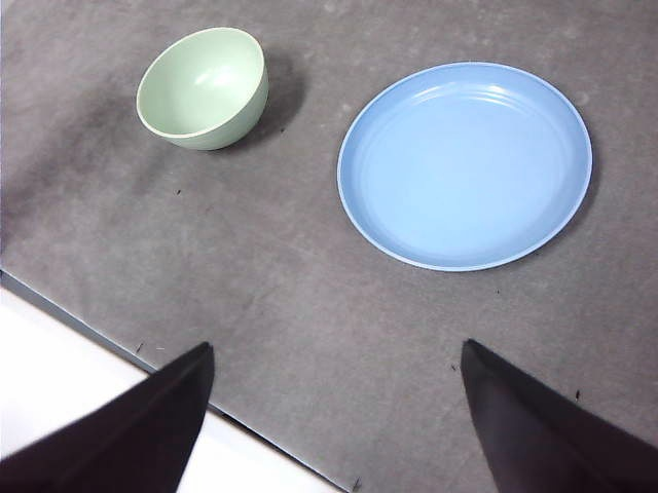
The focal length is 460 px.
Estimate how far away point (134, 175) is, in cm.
50.0
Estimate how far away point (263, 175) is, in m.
0.456
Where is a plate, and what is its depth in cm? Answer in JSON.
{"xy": [464, 164], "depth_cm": 39.9}
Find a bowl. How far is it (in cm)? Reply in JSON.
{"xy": [204, 88], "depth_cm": 50.9}
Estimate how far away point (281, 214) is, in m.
0.431
